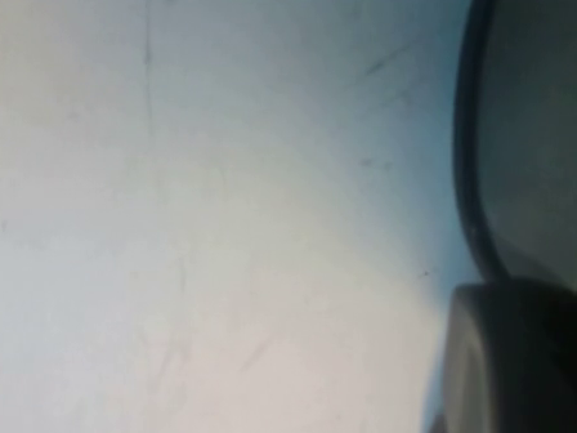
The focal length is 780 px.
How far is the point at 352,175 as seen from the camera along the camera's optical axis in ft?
0.427

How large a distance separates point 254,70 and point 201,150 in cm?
1.6

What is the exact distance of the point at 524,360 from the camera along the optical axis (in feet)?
0.262

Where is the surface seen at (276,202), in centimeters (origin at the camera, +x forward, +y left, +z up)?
(13.2, 0.2, 0.2)

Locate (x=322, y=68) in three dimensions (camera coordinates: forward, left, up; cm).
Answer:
(12.4, -0.5, 2.4)

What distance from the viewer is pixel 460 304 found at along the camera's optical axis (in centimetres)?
11.4

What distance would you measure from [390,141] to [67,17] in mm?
55

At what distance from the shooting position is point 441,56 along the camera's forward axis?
0.124 meters

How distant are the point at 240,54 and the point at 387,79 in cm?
2.4

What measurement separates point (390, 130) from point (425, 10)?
1.9 cm

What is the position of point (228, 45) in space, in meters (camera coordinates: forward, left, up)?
(0.123, 0.009, 0.027)

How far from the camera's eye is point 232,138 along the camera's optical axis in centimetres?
12.8

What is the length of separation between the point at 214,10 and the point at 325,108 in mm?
23

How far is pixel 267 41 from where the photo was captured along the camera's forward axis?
0.123m

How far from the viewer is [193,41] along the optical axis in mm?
123

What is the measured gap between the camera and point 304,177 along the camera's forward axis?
13.0cm

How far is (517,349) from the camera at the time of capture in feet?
0.272

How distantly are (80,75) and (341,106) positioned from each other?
4.3 centimetres
